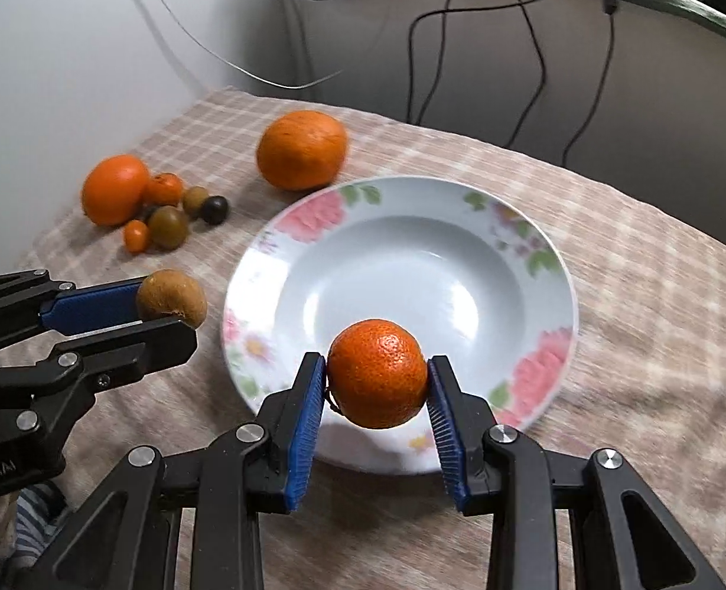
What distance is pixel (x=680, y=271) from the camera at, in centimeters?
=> About 19.2 centimeters
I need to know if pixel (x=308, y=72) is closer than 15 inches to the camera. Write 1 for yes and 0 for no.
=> 0
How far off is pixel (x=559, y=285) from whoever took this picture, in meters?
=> About 0.164 meters
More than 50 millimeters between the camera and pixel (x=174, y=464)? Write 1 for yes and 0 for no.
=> 1
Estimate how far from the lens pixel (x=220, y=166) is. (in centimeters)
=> About 32.2 centimeters
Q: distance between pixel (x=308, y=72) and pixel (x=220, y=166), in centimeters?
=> About 34.1 centimeters
